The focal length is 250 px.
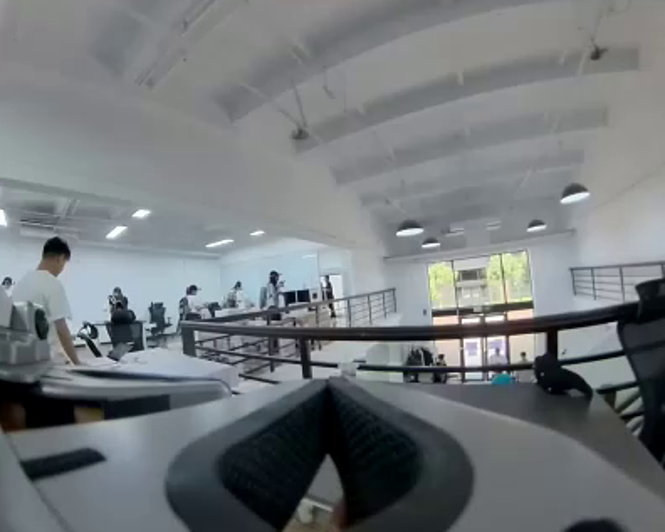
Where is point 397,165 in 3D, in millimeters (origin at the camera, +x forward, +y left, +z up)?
(5021, -1354, 2098)

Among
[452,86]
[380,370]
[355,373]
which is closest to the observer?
[355,373]

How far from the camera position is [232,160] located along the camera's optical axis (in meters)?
3.194

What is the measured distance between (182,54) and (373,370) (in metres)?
3.054

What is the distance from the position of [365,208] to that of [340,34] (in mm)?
5084

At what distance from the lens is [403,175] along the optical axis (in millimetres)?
5525

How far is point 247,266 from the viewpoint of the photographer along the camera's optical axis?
6.968 meters

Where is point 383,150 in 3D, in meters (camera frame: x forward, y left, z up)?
(4.790, -1.032, 2.321)

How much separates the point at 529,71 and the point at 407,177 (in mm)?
3372

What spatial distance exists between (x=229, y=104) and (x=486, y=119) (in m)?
4.226

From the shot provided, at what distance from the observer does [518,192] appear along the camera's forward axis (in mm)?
5608

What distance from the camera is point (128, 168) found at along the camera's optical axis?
6.417 ft

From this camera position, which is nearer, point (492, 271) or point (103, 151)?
point (103, 151)

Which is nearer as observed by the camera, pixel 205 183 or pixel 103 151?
pixel 103 151

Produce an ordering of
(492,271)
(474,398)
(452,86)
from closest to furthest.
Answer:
(474,398)
(452,86)
(492,271)

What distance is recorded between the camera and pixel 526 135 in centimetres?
377.1

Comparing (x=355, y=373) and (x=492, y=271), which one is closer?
(x=355, y=373)

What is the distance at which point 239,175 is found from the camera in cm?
329.8

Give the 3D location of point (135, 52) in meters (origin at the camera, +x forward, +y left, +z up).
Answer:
(1.601, 1.868, 2.003)

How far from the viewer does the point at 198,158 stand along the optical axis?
272.3 centimetres

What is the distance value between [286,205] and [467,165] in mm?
4073

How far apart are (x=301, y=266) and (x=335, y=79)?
4.477 m

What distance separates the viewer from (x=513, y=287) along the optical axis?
20.649ft
